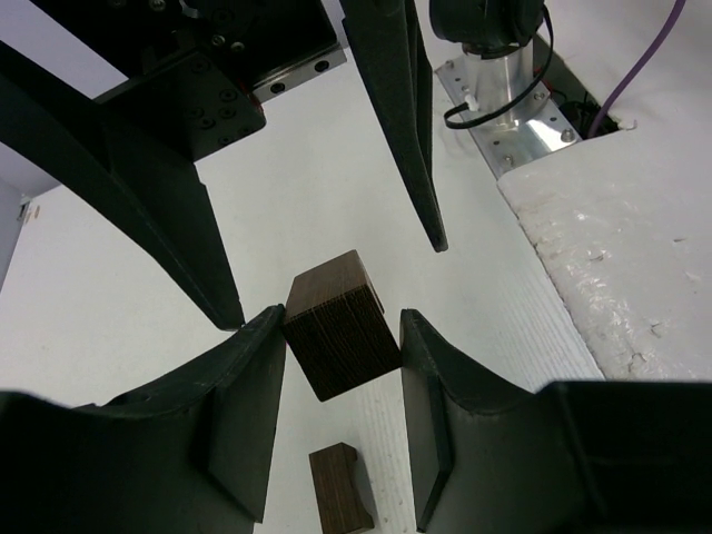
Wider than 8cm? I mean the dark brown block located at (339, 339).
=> No.
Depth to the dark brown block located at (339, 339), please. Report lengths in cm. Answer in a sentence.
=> It's about 14.7cm away.
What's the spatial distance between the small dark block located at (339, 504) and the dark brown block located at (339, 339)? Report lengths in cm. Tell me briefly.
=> Roughly 21.3cm.
